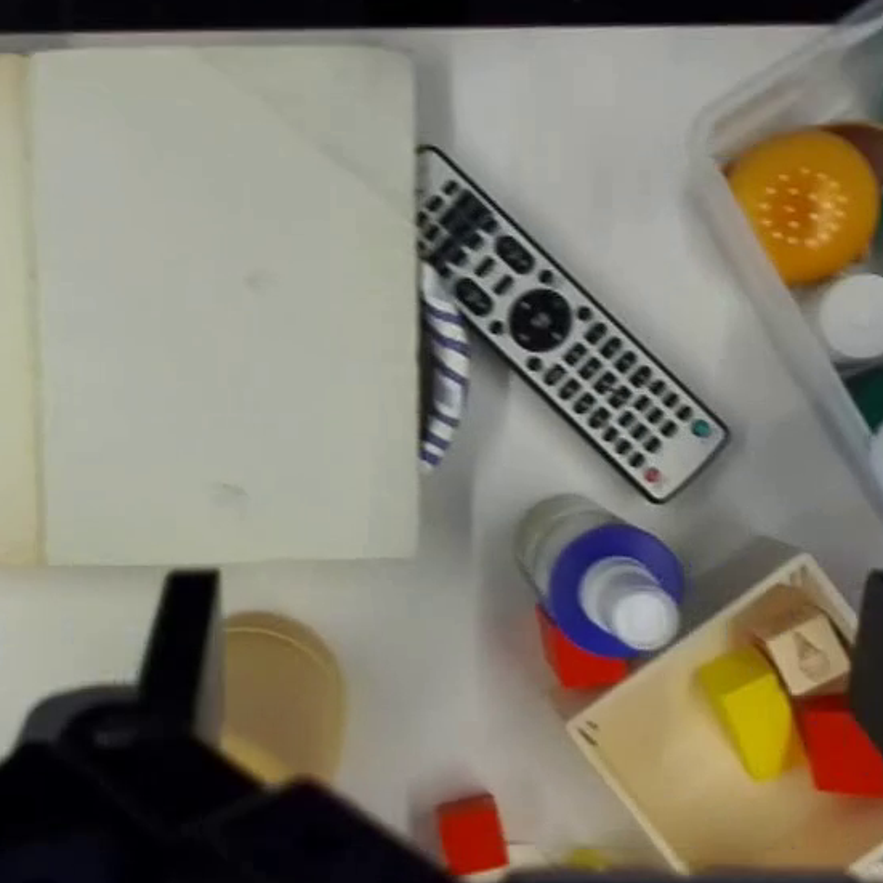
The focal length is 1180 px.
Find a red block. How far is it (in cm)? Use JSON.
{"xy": [850, 771], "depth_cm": 54.6}
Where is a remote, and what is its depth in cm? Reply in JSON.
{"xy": [571, 351], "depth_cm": 55.0}
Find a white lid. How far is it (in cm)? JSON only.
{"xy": [628, 603], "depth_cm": 39.6}
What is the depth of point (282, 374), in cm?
53.9
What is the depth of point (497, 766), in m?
0.589
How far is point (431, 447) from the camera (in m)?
0.547
